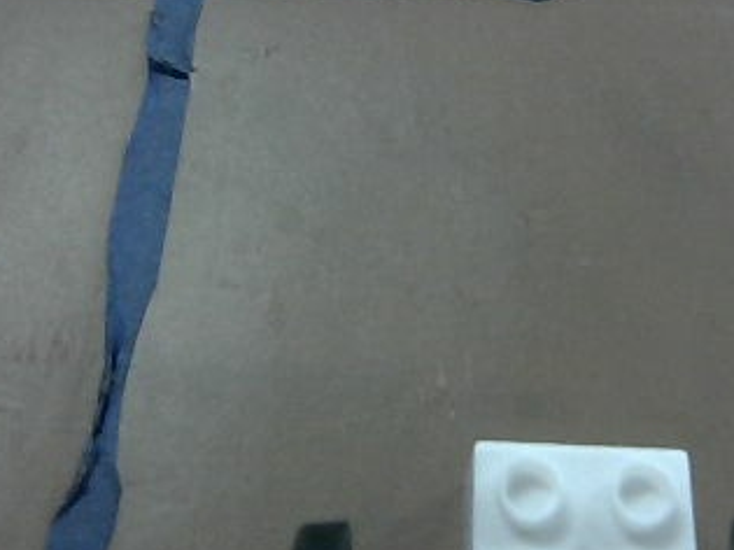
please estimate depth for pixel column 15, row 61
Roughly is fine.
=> About 22 centimetres.
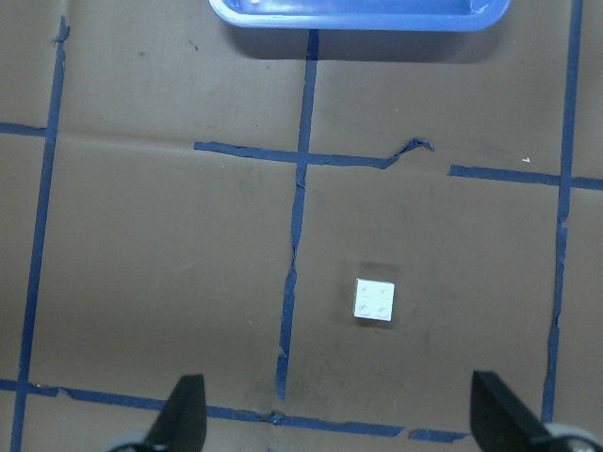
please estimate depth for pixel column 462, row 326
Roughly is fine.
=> About 39 centimetres.
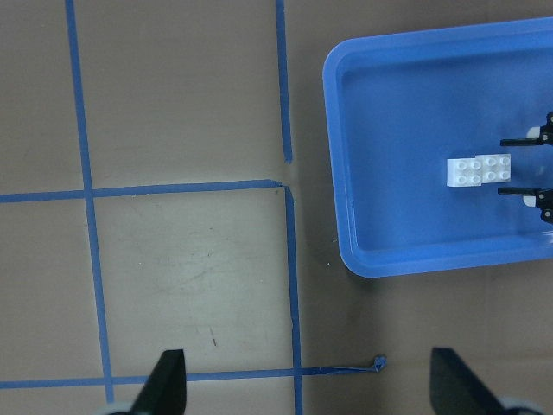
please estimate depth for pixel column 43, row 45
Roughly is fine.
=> About 46 centimetres.
